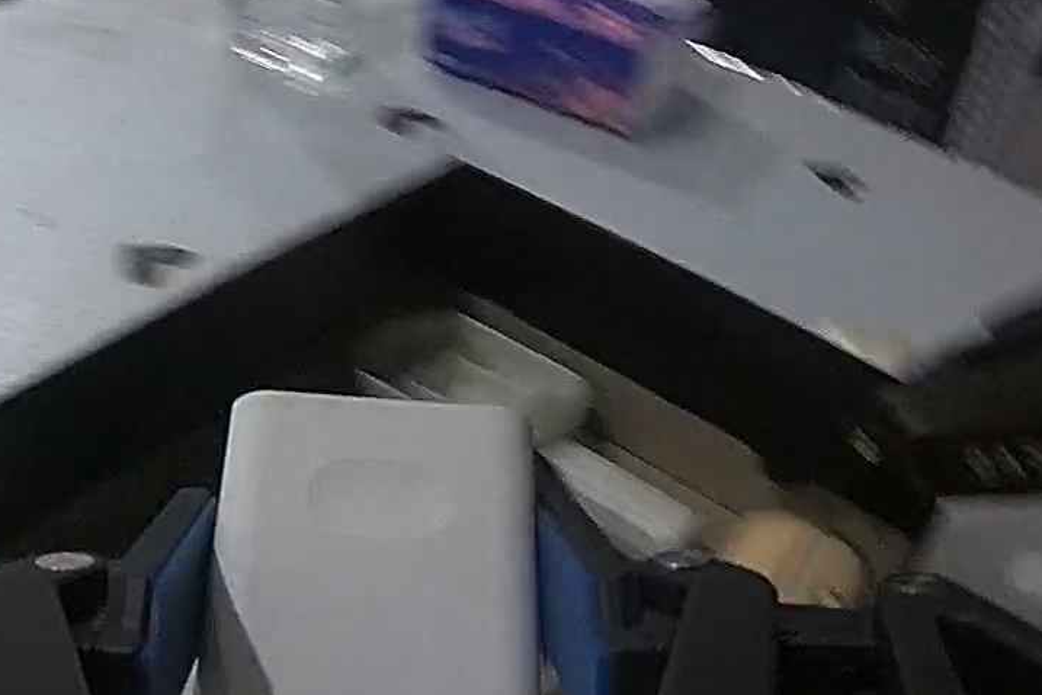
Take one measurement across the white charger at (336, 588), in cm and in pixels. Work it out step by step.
Physical span ≈ 4.0 cm
Edges: (211, 581), (535, 601)
Span in pixels = sqrt((535 - 211)^2 + (601 - 581)^2) = 325 px
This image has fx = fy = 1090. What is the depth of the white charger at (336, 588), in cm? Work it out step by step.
Distance from the camera = focal length * physical span / span in pixels = 1090 * 4.0 / 325 = 13.4 cm
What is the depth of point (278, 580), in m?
0.129
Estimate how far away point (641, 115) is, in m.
0.491
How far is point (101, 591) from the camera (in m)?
0.105
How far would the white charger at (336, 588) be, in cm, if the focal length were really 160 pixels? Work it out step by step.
Distance from the camera = focal length * physical span / span in pixels = 160 * 4.0 / 325 = 2.0 cm
